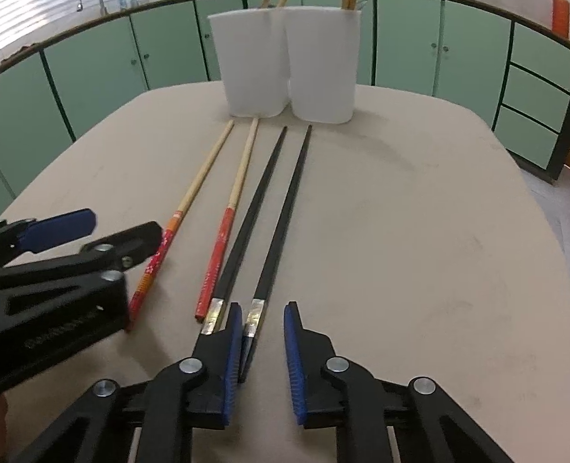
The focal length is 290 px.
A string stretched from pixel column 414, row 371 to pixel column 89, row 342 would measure 13.1cm.
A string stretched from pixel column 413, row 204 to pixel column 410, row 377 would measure 12.1cm.
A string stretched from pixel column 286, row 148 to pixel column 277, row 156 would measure 1.6cm.
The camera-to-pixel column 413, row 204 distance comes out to 18.8cm.
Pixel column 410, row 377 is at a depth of 10.8cm.
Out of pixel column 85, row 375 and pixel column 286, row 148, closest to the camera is pixel column 85, row 375.
